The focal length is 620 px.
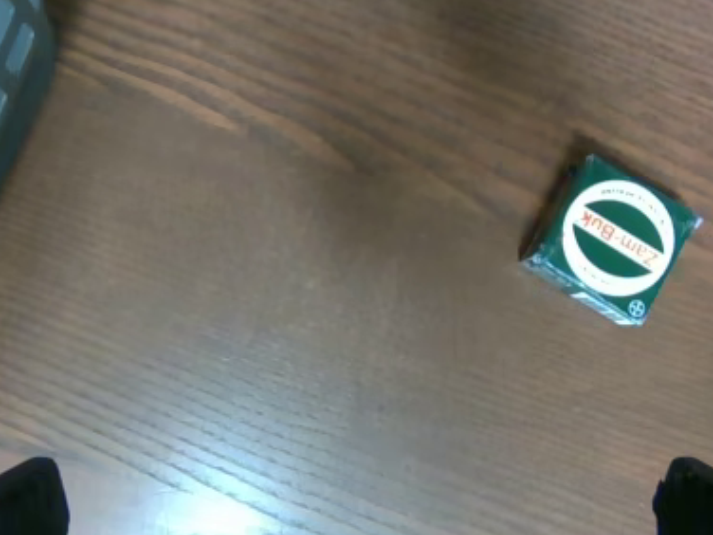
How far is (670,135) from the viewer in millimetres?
332

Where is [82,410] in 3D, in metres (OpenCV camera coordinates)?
(-0.138, 0.072, 0.308)

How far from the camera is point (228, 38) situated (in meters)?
0.329

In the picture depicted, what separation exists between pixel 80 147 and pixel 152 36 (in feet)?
0.229

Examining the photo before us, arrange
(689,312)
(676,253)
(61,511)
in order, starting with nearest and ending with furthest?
(61,511) → (676,253) → (689,312)

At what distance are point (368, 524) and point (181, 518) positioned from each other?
0.308 ft

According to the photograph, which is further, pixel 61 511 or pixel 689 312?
pixel 689 312

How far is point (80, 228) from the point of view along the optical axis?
1.038 ft

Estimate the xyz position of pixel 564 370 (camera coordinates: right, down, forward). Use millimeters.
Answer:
(107, 54, 318)

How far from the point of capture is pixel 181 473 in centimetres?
30.7

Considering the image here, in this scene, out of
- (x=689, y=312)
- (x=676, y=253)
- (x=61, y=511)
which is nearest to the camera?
(x=61, y=511)

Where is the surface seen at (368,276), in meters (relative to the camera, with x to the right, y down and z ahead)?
(0.006, 0.004, 0.319)

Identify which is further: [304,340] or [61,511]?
[304,340]

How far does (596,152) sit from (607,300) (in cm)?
8.4

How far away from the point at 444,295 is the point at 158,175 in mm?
161

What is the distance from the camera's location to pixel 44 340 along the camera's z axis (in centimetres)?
31.0

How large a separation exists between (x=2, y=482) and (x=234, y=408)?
23.3cm

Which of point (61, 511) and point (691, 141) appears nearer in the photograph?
point (61, 511)

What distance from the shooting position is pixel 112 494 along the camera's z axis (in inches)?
11.99

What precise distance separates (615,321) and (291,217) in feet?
0.583

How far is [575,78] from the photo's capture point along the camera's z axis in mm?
333

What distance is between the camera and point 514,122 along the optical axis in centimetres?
33.0

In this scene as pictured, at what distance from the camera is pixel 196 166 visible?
12.66 inches
